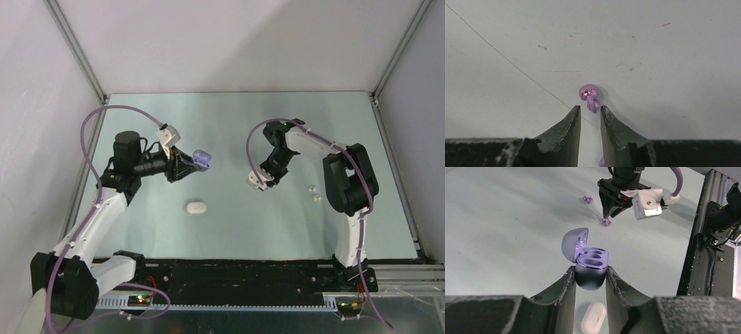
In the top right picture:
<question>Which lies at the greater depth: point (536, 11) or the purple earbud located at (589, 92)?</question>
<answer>purple earbud located at (589, 92)</answer>
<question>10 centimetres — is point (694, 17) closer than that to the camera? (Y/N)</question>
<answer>N</answer>
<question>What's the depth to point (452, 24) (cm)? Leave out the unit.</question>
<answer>13.4</answer>
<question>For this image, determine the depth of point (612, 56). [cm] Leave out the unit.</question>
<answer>15.8</answer>
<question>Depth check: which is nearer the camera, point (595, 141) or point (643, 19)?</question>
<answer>point (643, 19)</answer>
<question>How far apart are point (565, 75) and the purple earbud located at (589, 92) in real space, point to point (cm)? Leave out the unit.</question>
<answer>2.8</answer>
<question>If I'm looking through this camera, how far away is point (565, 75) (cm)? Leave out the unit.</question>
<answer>16.0</answer>
